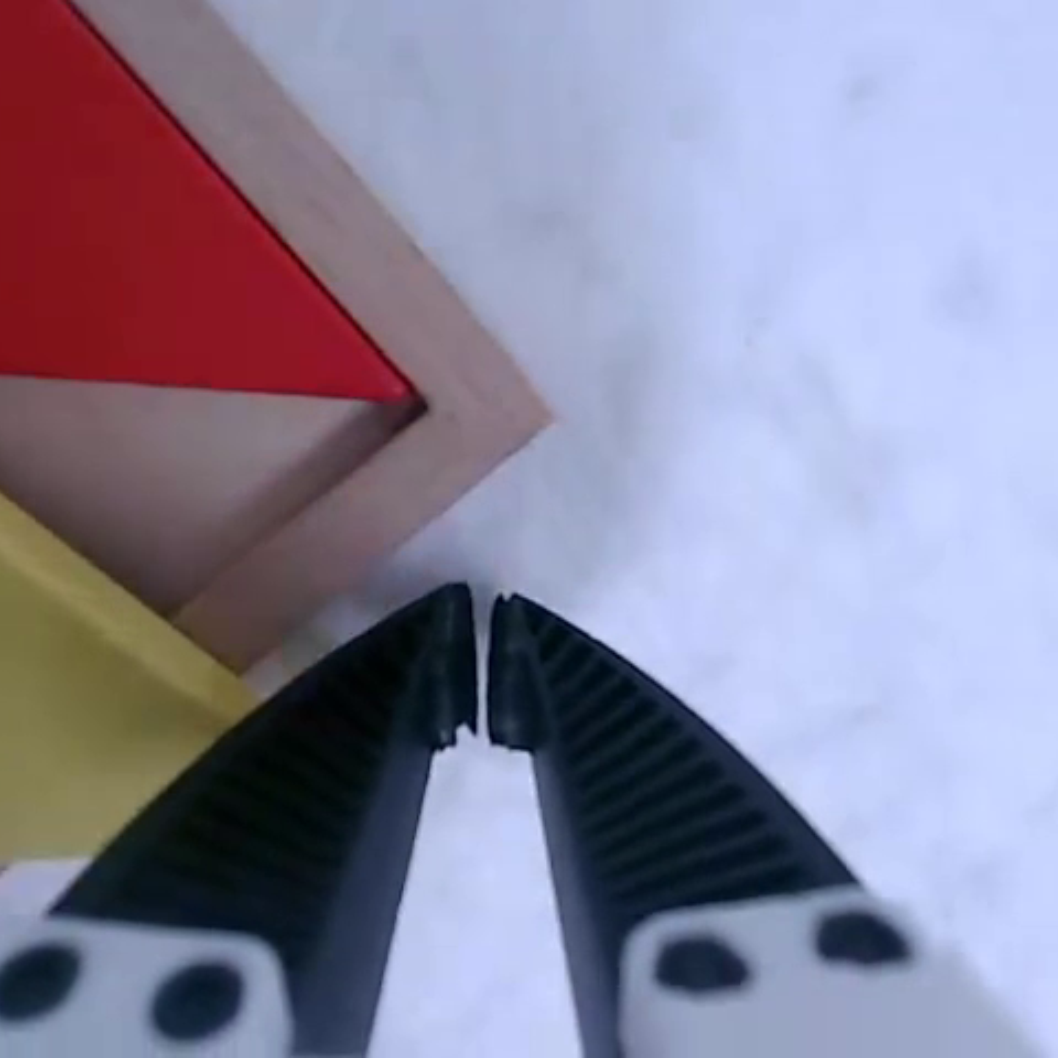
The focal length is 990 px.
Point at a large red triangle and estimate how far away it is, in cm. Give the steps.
Pixel: (27, 221)
Edges: (102, 380), (125, 66)
Size in pixels = sqrt((125 - 102)**2 + (380 - 66)**2) = 315 px
Actual size ~ 3.6 cm
Depth = focal length * actual size / size in pixels = 990 * 3.6 / 315 = 11.3 cm
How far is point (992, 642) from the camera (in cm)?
14.4
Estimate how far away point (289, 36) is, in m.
0.12
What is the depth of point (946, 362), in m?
0.13
